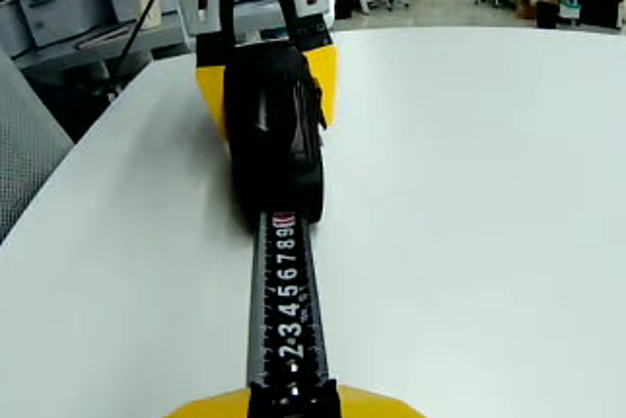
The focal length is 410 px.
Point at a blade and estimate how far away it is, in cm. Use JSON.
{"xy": [288, 376], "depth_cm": 12.5}
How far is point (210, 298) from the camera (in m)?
0.18
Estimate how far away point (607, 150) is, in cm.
24.6
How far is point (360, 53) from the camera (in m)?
0.46
